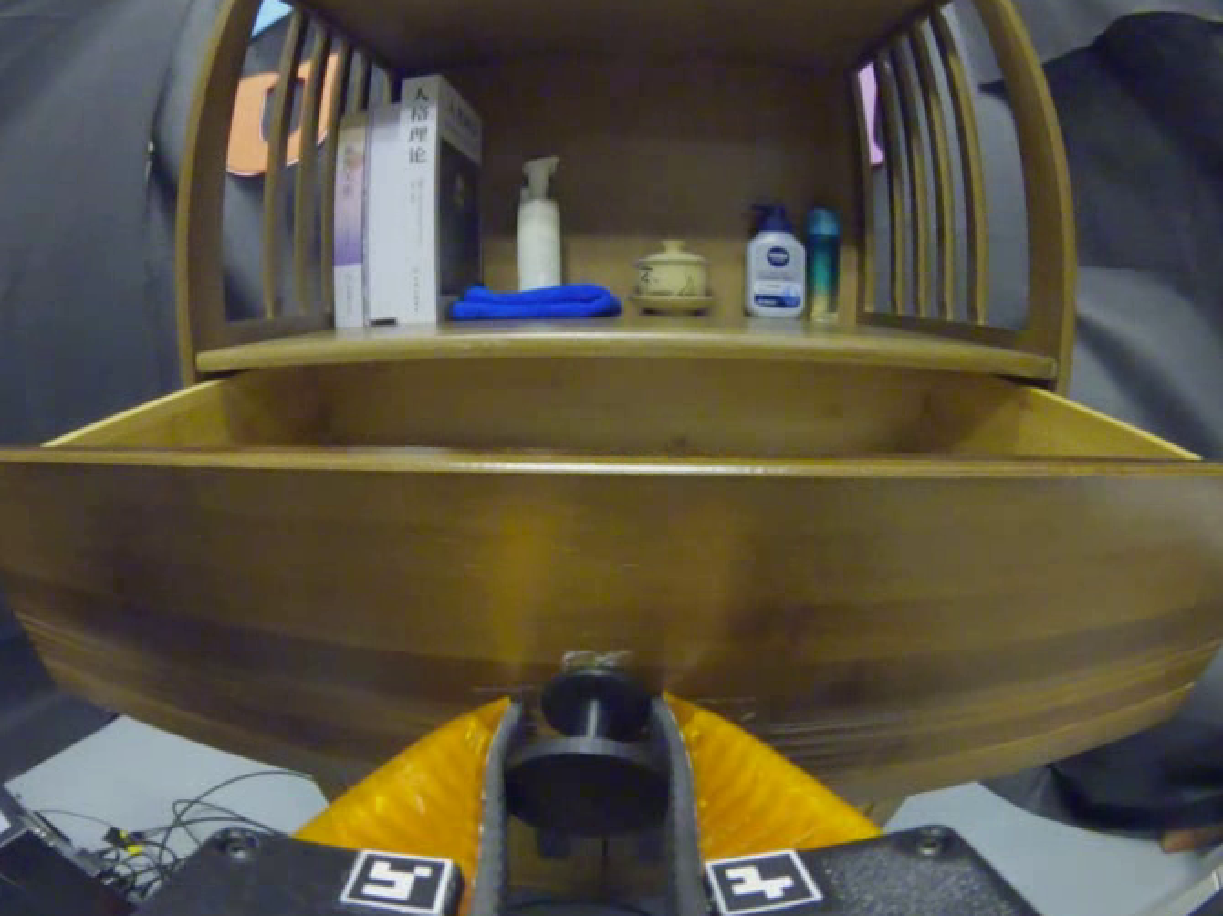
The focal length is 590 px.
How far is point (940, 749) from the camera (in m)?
0.15
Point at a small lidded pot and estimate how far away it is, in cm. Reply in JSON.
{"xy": [672, 276], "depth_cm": 52.5}
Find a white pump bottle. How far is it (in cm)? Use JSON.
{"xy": [539, 225], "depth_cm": 54.6}
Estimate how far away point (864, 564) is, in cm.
13.2
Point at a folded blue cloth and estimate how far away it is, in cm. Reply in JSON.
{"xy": [533, 301], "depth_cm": 47.7}
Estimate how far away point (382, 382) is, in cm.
38.9
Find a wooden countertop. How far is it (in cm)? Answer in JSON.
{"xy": [873, 343], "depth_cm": 30.3}
